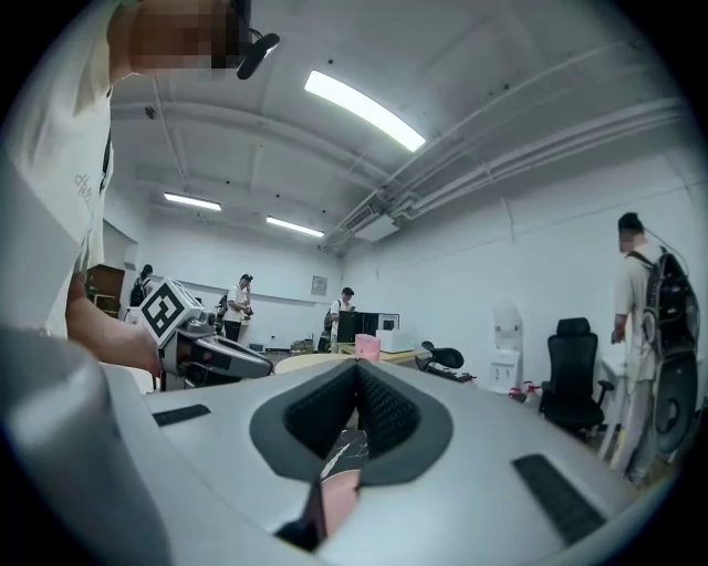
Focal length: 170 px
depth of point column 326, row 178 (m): 2.61
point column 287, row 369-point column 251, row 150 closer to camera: point column 287, row 369
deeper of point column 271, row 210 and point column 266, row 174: point column 271, row 210
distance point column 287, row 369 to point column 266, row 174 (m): 3.04
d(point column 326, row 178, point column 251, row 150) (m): 1.31
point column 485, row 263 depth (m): 1.77
